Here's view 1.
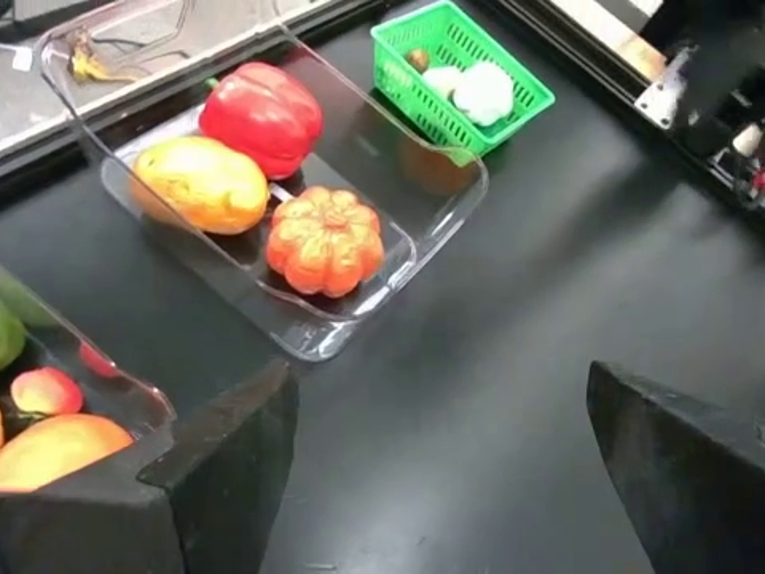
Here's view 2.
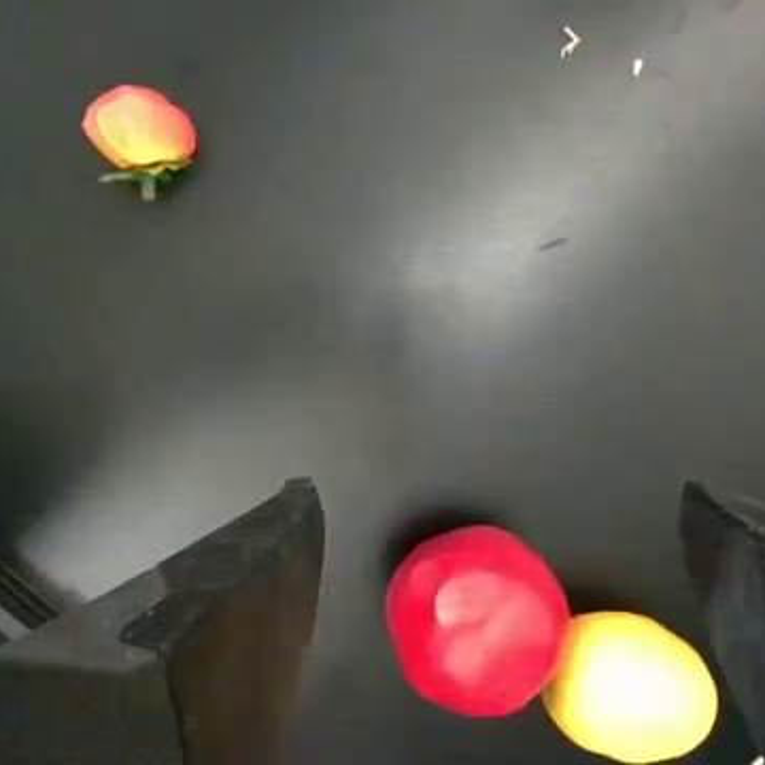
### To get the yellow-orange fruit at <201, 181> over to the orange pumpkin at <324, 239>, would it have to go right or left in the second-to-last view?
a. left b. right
b

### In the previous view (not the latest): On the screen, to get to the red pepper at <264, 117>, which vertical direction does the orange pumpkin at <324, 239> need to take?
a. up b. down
a

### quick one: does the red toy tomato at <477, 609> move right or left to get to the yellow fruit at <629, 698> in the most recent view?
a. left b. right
b

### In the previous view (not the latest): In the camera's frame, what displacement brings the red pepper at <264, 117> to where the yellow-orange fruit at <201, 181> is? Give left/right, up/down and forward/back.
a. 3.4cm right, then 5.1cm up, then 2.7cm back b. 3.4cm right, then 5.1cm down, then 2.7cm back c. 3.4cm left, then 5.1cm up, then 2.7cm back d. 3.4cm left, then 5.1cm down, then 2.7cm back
d

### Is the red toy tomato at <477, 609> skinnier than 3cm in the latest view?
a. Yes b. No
b

